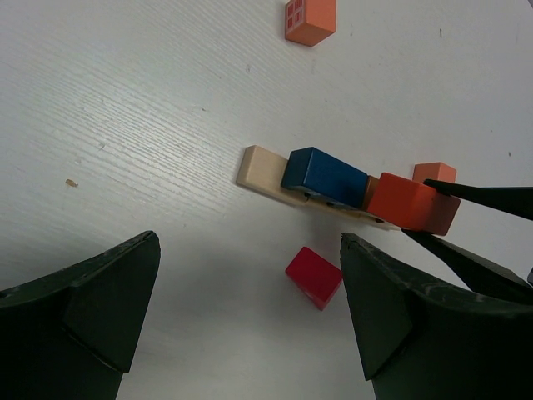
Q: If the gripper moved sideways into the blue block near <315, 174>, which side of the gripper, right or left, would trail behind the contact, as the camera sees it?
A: left
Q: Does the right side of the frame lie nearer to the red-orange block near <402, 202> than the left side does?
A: yes
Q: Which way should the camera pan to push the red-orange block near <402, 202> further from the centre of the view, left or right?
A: left
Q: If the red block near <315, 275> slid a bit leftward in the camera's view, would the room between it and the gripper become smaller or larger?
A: smaller
